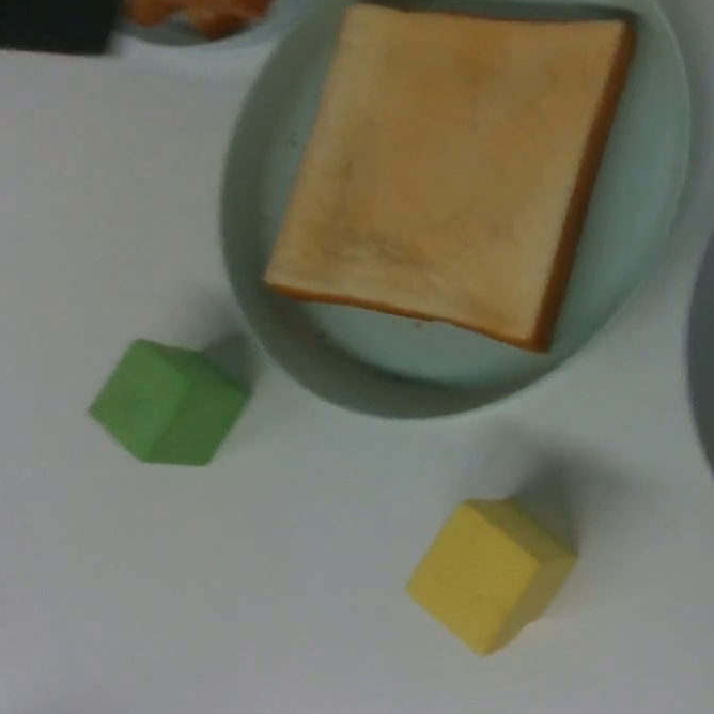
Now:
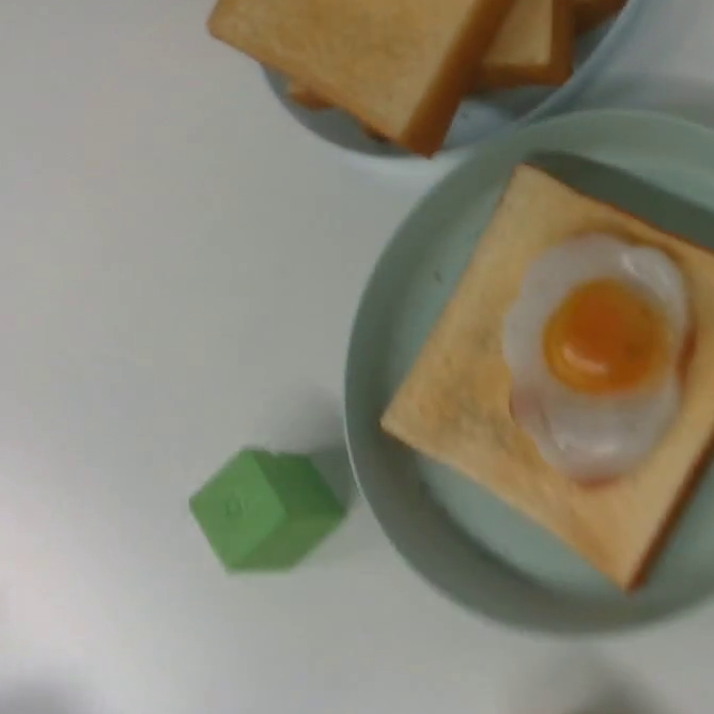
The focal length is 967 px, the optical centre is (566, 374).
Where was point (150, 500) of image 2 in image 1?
[50, 448]
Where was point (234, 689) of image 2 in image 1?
[175, 596]
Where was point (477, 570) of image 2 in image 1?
[390, 390]
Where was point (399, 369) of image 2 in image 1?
[274, 234]
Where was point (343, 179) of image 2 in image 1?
[184, 88]
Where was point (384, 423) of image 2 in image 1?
[269, 279]
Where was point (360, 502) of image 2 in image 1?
[264, 375]
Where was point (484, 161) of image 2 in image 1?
[312, 23]
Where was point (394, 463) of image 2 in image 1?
[289, 319]
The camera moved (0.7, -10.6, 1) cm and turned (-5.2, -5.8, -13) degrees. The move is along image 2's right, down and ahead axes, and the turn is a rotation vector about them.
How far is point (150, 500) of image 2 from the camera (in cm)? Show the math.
Match in image 1: (50, 448)
Lens distortion: small
With the camera's turn undone = (50, 448) rotated by (5.2, 5.8, 13) degrees = (174, 257)
Parallax in y = 257 − 500 = -243 px
Pixels from centre = 257 − 374 = -117 px
Depth = (focal length × move down − pixels from centre × move ahead) / parallax = (967 × (-10.6) − (-117) × 1) / (-243) = (-10250.2 − (-117)) / (-243) = -10133.2 / (-243) = 41.7 cm
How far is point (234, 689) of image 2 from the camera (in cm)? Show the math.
Match in image 1: (175, 596)
Lens distortion: small
With the camera's turn undone = (175, 596) rotated by (5.2, 5.8, 13) degrees = (260, 422)
Parallax in y = 422 − 689 = -267 px
Pixels from centre = 422 − 374 = 48 px
Depth = (focal length × move down − pixels from centre × move ahead) / parallax = (967 × (-10.6) − 48 × 1) / (-267) = (-10250.2 − 48) / (-267) = -10298.2 / (-267) = 38.6 cm
